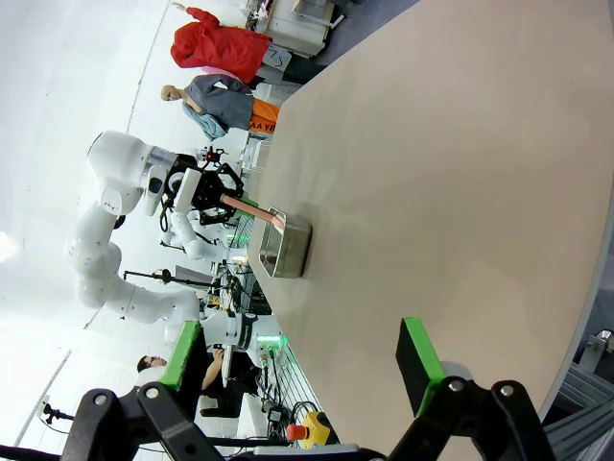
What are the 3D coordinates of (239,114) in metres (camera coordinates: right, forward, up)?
(-0.627, 3.002, 1.120)

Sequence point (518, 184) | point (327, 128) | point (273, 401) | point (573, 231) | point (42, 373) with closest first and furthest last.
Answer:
1. point (573, 231)
2. point (518, 184)
3. point (327, 128)
4. point (273, 401)
5. point (42, 373)

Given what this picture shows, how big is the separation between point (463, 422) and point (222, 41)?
3.077 metres

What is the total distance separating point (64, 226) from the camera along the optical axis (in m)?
3.817

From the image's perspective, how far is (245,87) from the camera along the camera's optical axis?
289.3cm

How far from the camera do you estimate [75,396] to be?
2.700 metres

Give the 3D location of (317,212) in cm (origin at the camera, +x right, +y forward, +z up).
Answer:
(1.6, 64.1, 4.6)

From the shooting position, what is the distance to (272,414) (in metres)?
0.978

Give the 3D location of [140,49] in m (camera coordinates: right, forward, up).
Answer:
(-2.149, 3.649, 2.411)

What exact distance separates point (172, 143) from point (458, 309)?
4430 mm

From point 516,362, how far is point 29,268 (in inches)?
209.52

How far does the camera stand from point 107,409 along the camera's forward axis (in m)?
0.091

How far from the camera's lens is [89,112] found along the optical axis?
3.626 metres

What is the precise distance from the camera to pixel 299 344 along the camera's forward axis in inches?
23.66

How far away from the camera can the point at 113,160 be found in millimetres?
569

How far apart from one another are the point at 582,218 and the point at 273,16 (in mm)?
3862

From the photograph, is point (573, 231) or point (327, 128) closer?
point (573, 231)

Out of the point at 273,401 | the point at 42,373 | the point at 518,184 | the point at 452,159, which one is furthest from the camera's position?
the point at 42,373

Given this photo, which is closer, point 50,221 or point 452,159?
point 452,159

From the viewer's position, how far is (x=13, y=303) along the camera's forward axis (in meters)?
3.644

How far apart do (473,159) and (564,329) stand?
170 mm

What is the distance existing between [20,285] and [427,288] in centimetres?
538.6

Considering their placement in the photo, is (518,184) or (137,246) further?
(137,246)
